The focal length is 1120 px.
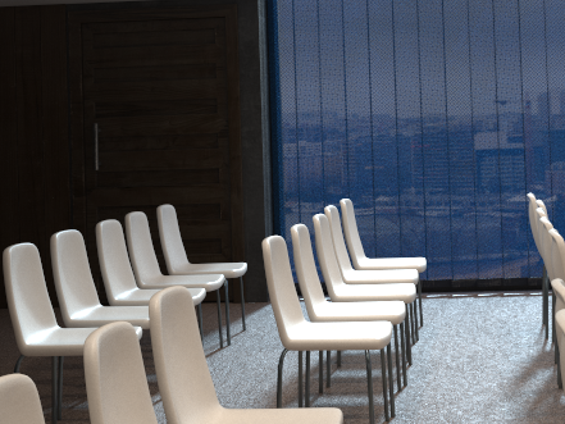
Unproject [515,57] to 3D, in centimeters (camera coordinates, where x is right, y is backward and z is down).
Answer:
(188, -887, -124)

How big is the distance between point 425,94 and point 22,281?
14.6ft

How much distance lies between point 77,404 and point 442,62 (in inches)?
169

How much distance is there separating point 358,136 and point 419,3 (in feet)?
3.93

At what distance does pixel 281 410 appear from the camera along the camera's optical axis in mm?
3774

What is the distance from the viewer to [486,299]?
8762 millimetres

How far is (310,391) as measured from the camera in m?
6.07

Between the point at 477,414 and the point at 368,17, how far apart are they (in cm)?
443

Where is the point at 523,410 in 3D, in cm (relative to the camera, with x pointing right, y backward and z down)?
(115, -542, 95)

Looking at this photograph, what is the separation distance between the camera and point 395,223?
30.0 ft

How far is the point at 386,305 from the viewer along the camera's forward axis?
5800 millimetres

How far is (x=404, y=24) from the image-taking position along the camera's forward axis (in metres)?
8.99

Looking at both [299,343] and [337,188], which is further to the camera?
[337,188]

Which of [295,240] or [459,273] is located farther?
[459,273]

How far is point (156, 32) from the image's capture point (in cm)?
919

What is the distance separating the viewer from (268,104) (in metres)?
9.32

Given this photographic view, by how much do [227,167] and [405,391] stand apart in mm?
3618

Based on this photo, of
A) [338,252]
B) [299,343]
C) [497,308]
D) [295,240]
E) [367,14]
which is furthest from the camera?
[367,14]

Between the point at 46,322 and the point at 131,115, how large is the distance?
3982 millimetres

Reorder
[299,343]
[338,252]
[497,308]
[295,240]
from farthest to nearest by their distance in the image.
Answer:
[497,308] → [338,252] → [295,240] → [299,343]

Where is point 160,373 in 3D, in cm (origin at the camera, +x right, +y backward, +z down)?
(-35, -344, 47)

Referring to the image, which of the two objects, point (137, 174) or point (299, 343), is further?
point (137, 174)

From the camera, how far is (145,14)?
9.14 meters
